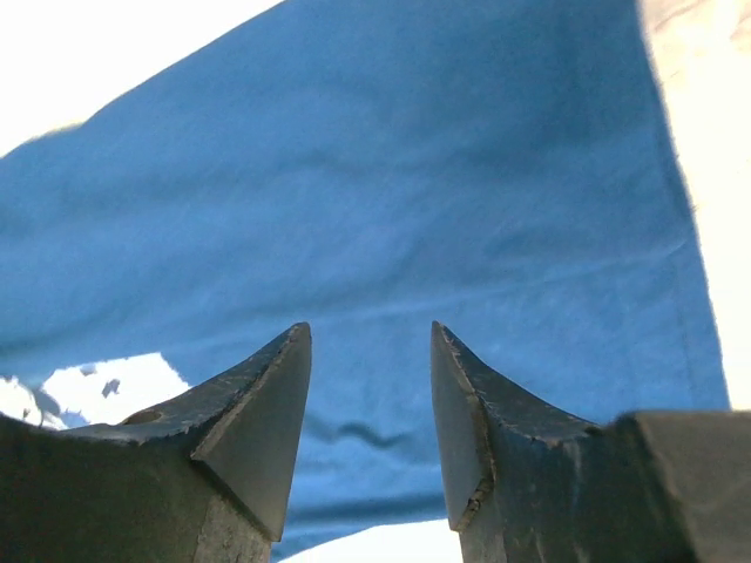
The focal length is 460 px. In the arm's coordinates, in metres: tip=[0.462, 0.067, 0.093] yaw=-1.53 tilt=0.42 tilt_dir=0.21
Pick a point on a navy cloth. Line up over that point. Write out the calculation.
Navy cloth: at (364, 169)
Spot straight below the gripper: (388, 244)
Error right in the image ~ -0.011 m
Error up in the image ~ 0.035 m
Image right, in the arm's axes = (cos(yaw), sin(yaw)) = (cos(-1.53), sin(-1.53)) = (0.041, -0.999)
Image up, in the arm's axes = (-sin(yaw), cos(yaw)) = (0.999, 0.041)
Move = error right * image right + error up * image up = -0.011 * (0.041, -0.999) + 0.035 * (0.999, 0.041) = (0.035, 0.012) m
Target = tip + move = (0.462, 0.067) + (0.035, 0.012) = (0.497, 0.079) m
Distance to move = sqrt(0.035**2 + 0.012**2) = 0.037 m
Already lined up (within 0.02 m)? 0.037 >= 0.02, so no
